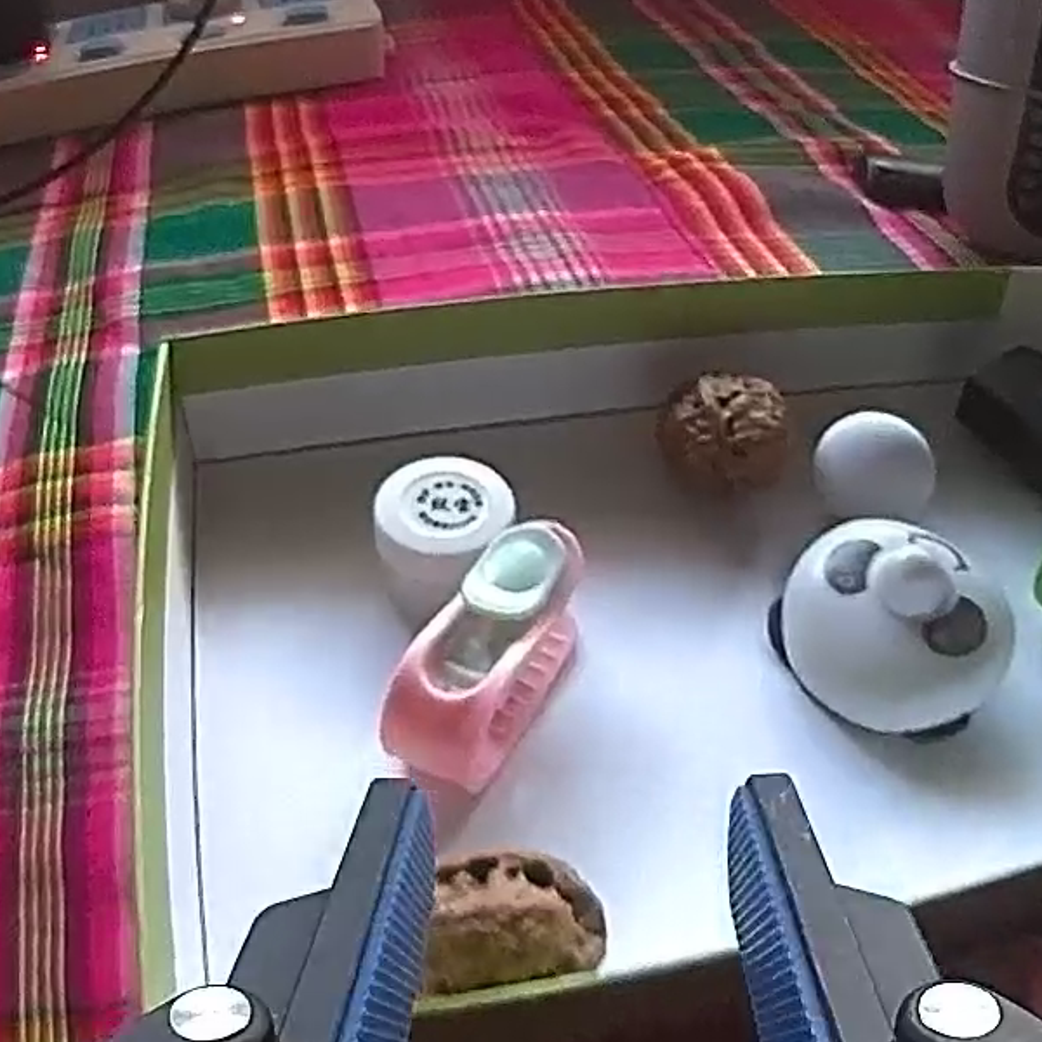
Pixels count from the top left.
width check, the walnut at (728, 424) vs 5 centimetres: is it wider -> no
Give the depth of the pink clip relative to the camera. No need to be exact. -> 18 centimetres
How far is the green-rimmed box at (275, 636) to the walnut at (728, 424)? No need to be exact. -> 10 centimetres
